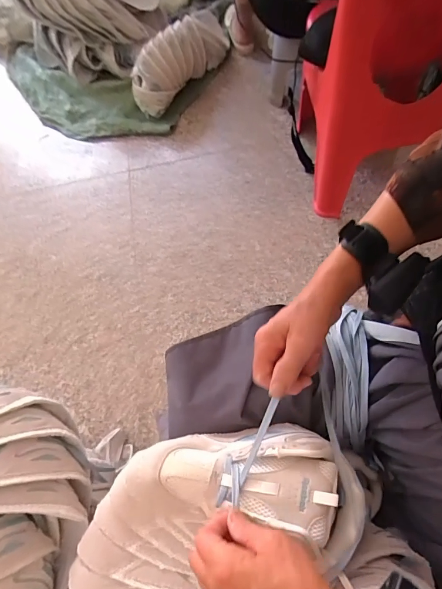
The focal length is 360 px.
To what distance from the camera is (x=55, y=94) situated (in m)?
1.534

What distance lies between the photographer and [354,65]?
2.687 feet

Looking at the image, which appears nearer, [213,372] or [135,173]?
[213,372]

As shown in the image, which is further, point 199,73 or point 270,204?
point 199,73

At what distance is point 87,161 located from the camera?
1363 mm

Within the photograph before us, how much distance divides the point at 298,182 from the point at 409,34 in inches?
17.54

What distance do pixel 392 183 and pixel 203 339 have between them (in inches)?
10.60

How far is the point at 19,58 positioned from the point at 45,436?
5.509 feet

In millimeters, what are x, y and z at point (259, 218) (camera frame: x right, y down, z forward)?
(126, -212, 1096)

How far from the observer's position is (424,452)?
31.7cm

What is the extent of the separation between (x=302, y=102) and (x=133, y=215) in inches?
23.58

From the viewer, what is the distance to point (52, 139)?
4.725ft

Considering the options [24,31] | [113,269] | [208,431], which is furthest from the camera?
[24,31]

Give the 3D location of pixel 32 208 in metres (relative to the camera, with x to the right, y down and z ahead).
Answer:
(-0.575, -0.250, 1.292)

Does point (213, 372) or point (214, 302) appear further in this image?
point (214, 302)

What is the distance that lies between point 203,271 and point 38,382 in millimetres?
516

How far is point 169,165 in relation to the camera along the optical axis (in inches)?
50.42

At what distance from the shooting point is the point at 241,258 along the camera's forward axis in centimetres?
104.0

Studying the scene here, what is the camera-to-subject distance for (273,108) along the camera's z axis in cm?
131.2

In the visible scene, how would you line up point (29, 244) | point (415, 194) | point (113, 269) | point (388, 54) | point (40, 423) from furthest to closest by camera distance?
point (29, 244) → point (113, 269) → point (388, 54) → point (40, 423) → point (415, 194)

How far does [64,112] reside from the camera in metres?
1.494

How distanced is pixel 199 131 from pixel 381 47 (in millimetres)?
694

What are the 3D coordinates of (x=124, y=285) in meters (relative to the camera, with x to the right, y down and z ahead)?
(-0.258, -0.010, 1.080)
